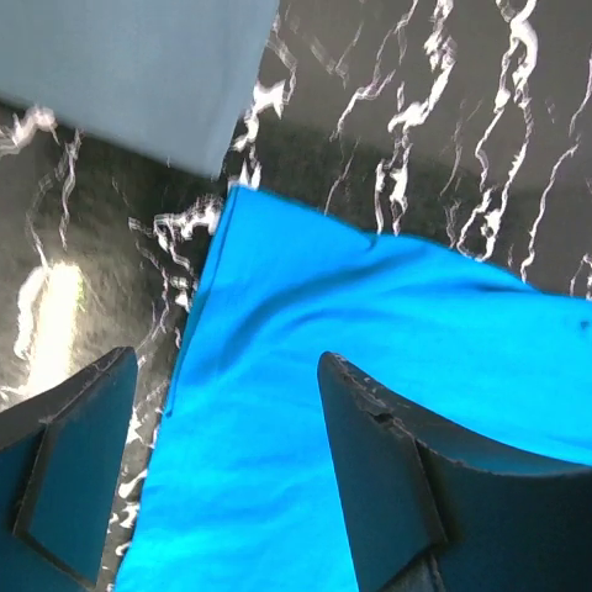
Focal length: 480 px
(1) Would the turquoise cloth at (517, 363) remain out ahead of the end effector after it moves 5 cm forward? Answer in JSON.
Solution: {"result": true}
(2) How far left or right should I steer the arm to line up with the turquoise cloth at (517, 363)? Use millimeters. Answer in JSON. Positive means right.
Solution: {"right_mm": 180}
